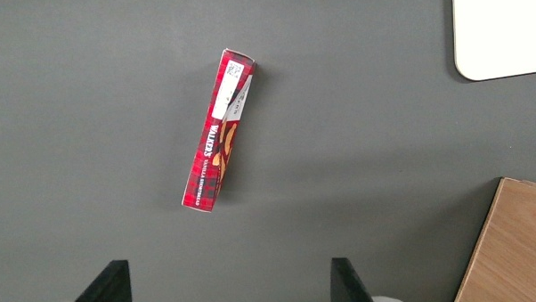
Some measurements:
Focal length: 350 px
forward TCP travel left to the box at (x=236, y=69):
10.9in
